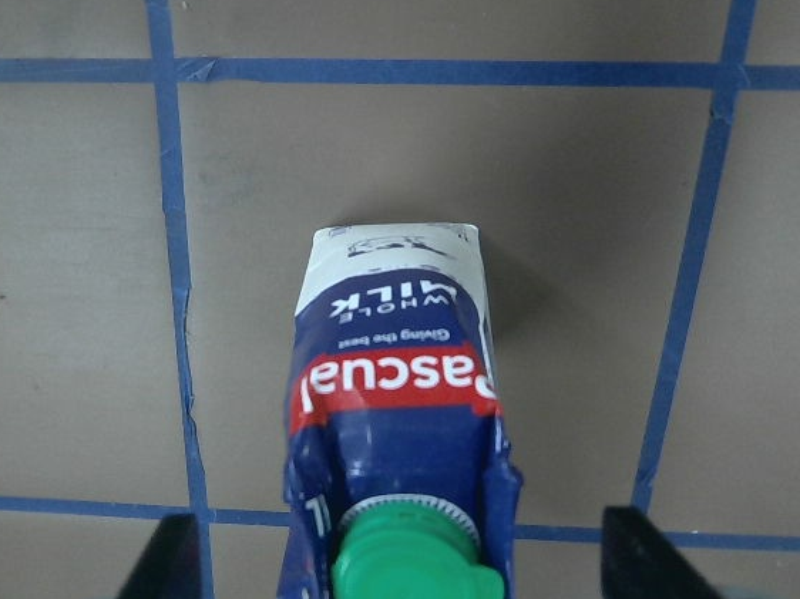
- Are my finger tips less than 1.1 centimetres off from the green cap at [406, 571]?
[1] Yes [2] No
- 2
